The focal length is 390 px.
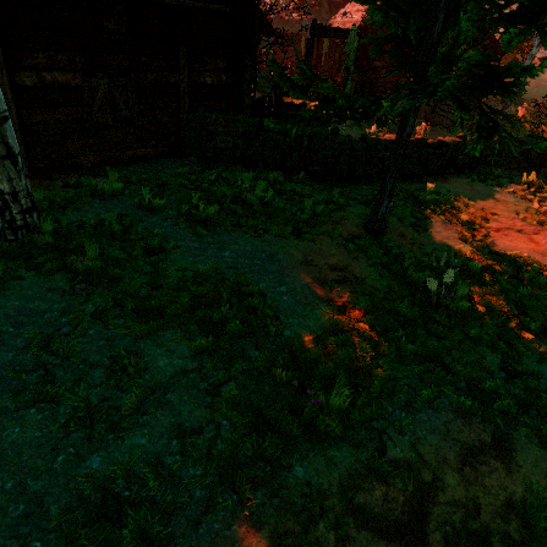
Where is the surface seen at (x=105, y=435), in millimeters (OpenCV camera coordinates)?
(-1553, 1485, 3755)

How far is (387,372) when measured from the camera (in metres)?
4.79

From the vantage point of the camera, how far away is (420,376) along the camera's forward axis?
490 cm

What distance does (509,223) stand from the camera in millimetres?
9237

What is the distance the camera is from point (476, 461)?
162 inches

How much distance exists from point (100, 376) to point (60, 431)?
26.3 inches

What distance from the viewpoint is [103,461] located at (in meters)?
3.56

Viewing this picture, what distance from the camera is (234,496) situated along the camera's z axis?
3.52 metres

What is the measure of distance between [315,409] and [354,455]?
578 millimetres

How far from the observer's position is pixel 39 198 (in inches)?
287

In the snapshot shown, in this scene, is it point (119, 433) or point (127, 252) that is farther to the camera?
point (127, 252)

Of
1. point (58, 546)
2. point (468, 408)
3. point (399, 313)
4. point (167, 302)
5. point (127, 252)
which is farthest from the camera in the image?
point (127, 252)

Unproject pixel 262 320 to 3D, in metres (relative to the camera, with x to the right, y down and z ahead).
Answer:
(-0.14, 0.60, 5.22)

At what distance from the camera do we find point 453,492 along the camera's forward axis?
384cm

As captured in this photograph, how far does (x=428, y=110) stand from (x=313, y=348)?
1811 centimetres

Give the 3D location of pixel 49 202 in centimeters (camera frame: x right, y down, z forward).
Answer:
(-435, -140, 762)

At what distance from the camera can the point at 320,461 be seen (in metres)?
3.86

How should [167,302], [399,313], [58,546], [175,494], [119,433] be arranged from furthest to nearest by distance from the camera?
[399,313], [167,302], [119,433], [175,494], [58,546]

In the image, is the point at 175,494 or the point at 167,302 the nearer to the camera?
the point at 175,494

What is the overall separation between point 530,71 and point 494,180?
7934 mm

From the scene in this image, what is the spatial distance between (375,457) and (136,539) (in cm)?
221

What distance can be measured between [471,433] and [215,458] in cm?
279
